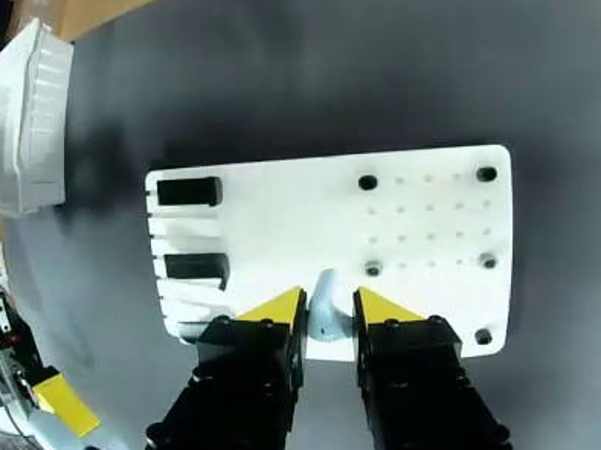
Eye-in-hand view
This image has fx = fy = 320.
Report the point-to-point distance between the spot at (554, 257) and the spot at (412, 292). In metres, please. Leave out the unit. 0.113
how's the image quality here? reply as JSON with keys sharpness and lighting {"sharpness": "slightly soft", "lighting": "bright on the white board, dark surface around it"}
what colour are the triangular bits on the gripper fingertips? yellow
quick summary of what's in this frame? A black gripper with yellow fingertip pieces holds a small pale object over a white board with slots and holes on a dark surface, with a white container at the left edge and part of another yellow-tipped device at lower left.
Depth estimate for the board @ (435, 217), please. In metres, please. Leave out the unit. 0.203
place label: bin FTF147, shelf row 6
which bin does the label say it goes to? FTF147
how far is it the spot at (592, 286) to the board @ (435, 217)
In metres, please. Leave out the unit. 0.153
